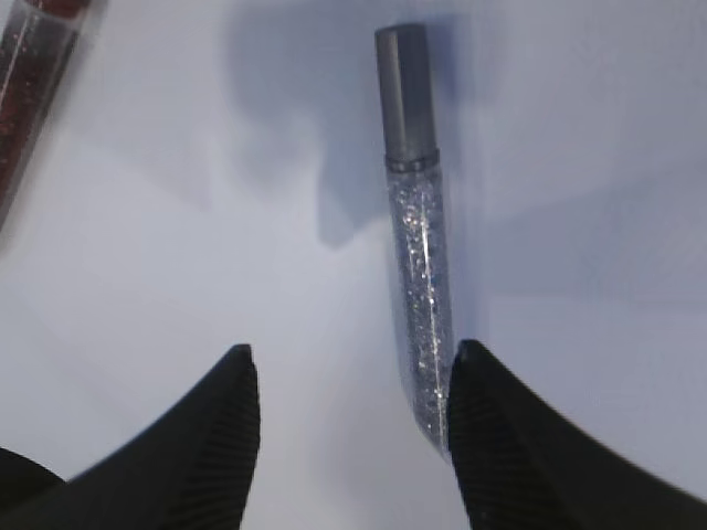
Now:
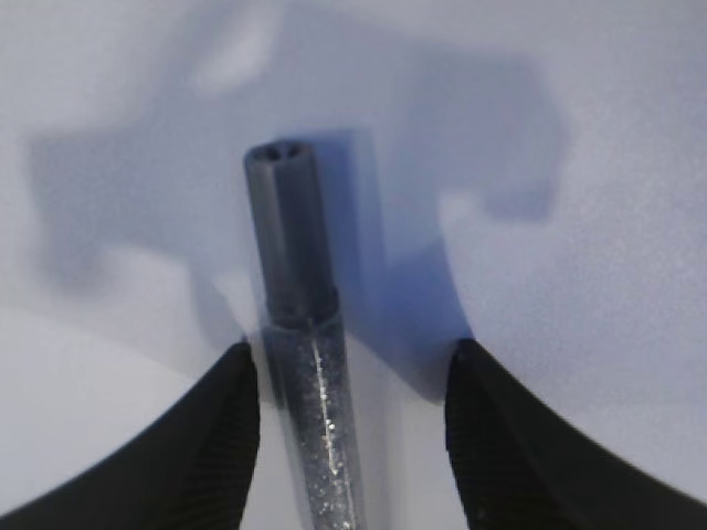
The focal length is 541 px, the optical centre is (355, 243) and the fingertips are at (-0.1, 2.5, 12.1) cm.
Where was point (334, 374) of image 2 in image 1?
[435, 215]
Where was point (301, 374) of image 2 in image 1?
[408, 211]
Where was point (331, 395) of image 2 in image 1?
[432, 235]
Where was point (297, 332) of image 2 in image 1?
[407, 176]
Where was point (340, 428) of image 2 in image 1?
[437, 268]
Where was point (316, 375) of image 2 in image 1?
[420, 214]
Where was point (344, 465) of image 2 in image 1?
[437, 302]
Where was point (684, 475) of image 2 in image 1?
out of view
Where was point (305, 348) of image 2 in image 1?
[412, 189]
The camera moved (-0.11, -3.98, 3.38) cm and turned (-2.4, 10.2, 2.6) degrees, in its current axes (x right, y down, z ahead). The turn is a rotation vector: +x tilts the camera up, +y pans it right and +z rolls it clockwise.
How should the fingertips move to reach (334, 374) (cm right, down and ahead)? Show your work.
Match in image 1: (435, 215)
Lens distortion: small
Without the rotation = (435, 215) rotated by (2.4, -10.2, -2.6) degrees = (336, 191)
Disparity in y = 191 - 374 = -183 px
Pixels from centre = 191 - 243 = -52 px
Depth = (focal length * move down - pixels from centre * move ahead) / disparity = (541 * (-3.98) - (-52) * 3.38) / (-183) = (-2153.18 - (-175.76)) / (-183) = -1977.42 / (-183) = 10.8 cm
Right of the camera = (x - centre x) * depth / focal length = (334 - 355) * 10.8 / 541 = -0.4 cm
Down from the camera = (y - centre y) * depth / focal length = (374 - 243) * 10.8 / 541 = 2.6 cm
Offset = (right, down, depth) - fingertips = (-0.4, 2.6, 10.8) - (-0.1, 2.5, 12.1) = (-0.3, 0.1, -1.3) cm
Is that point where the fingertips would close? yes
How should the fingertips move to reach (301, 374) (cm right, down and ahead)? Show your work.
Match in image 1: (408, 211)
Lens distortion: small
Without the rotation = (408, 211) rotated by (2.4, -10.2, -2.6) degrees = (309, 188)
Disparity in y = 188 - 374 = -186 px
Pixels from centre = 188 - 243 = -55 px
Depth = (focal length * move down - pixels from centre * move ahead) / disparity = (541 * (-3.98) - (-55) * 3.38) / (-186) = (-2153.18 - (-185.9)) / (-186) = -1967.28 / (-186) = 10.6 cm
Right of the camera = (x - centre x) * depth / focal length = (301 - 355) * 10.6 / 541 = -1.1 cm
Down from the camera = (y - centre y) * depth / focal length = (374 - 243) * 10.6 / 541 = 2.6 cm
Offset = (right, down, depth) - fingertips = (-1.1, 2.6, 10.6) - (-0.1, 2.5, 12.1) = (-1.0, 0.1, -1.5) cm
Is that point where the fingertips would close? yes
